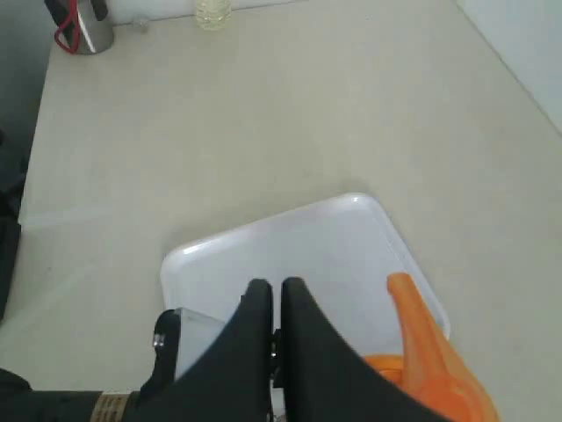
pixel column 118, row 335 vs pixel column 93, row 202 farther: pixel column 93, row 202
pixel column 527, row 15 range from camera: 0.596 metres
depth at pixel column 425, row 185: 0.528 metres
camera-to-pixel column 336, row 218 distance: 0.499 metres
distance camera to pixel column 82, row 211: 0.506 metres
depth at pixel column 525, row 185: 0.528 metres
